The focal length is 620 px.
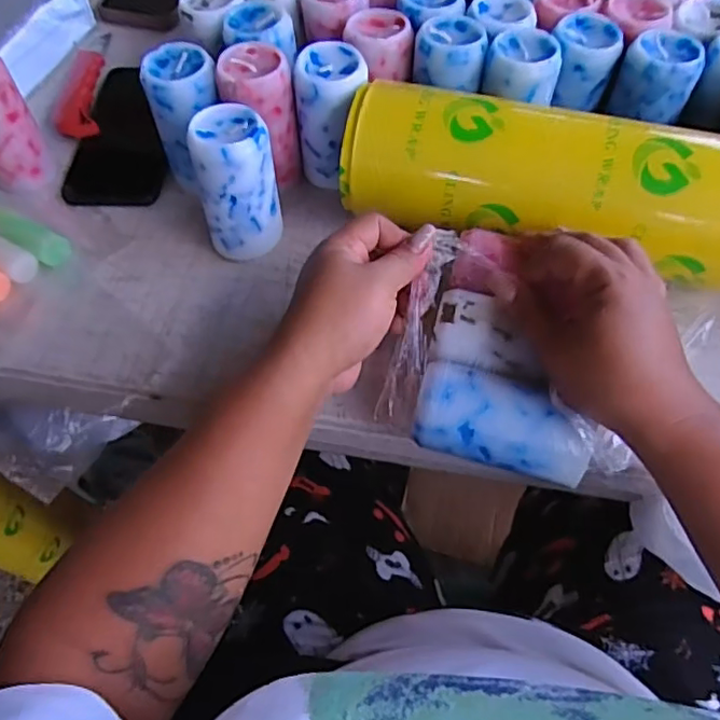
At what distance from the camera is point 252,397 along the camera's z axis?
0.311m

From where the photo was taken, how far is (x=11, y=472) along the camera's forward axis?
41.3 centimetres

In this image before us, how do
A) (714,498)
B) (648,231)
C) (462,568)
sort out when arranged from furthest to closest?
(462,568) → (648,231) → (714,498)

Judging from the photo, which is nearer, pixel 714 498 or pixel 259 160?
pixel 714 498

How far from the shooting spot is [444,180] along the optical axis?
396mm

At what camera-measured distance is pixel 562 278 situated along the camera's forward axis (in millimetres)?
322

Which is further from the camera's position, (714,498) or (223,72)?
(223,72)

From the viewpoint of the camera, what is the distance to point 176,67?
427 mm

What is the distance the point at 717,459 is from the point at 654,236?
0.532 feet

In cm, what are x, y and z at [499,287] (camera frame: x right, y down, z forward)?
(7.9, -4.1, 34.9)

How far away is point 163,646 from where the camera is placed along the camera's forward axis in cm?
28.7

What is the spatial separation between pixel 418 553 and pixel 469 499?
1.189 feet

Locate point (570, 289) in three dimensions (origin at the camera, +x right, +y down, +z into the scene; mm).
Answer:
(108, -36, 316)

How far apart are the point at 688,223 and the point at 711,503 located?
0.179 meters

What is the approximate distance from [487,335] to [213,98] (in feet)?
0.823

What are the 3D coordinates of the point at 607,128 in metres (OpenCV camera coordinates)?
(0.153, -0.143, 0.382)

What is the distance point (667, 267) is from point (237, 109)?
29.2 cm

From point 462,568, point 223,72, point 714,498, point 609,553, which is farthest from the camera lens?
point 462,568

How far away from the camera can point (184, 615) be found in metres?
0.292

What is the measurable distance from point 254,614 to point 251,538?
0.163 meters

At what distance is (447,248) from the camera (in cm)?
36.8

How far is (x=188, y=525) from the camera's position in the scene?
296 mm
